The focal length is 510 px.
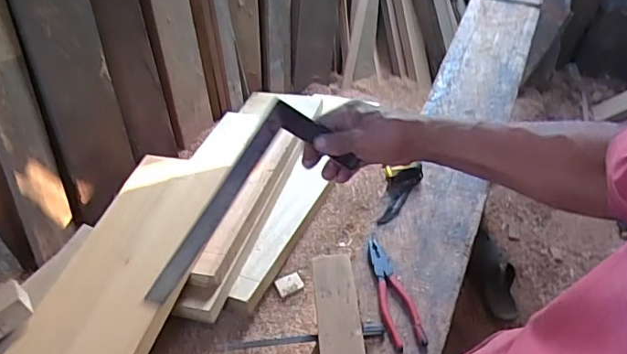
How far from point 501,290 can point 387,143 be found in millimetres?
1095

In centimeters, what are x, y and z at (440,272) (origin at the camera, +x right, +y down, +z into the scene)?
(20.6, 15.5, 83.6)

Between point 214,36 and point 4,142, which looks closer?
point 4,142

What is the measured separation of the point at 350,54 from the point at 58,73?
3.196ft

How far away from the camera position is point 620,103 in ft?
5.617

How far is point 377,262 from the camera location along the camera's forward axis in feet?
2.773

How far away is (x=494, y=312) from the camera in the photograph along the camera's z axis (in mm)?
1435

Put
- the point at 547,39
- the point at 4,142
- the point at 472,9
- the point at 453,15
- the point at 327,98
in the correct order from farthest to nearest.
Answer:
1. the point at 453,15
2. the point at 547,39
3. the point at 327,98
4. the point at 472,9
5. the point at 4,142

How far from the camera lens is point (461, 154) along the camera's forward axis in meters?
0.526

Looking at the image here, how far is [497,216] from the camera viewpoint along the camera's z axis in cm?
157.8

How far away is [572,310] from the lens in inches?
13.74

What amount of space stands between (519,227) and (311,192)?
76.8 cm

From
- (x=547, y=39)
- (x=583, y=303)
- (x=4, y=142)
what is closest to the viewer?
(x=583, y=303)

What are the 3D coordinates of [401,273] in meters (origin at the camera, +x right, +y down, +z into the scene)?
(0.144, 0.157, 0.838)

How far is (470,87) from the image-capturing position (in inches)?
44.26

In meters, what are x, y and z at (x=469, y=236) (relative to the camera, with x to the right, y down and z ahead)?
(0.267, 0.102, 0.883)

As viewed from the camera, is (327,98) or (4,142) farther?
(327,98)

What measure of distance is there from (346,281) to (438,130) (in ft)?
1.112

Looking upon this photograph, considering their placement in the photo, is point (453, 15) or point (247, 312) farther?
point (453, 15)

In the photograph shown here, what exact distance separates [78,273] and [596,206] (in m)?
0.757

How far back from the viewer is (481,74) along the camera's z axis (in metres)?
1.144

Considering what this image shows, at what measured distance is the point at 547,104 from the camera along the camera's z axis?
1821 millimetres

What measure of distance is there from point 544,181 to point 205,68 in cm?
91.0
